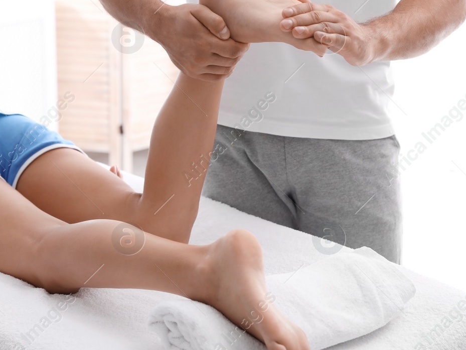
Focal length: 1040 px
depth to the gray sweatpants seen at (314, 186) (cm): 189
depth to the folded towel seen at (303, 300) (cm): 158
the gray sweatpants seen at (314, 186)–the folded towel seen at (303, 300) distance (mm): 355
